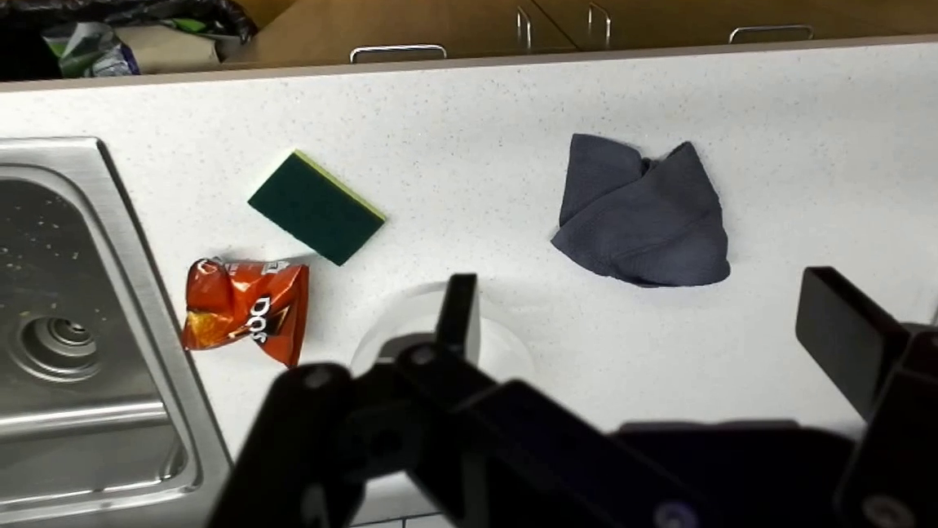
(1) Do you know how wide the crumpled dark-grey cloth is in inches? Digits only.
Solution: 6.7
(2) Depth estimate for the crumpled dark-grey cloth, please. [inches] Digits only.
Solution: 24.4
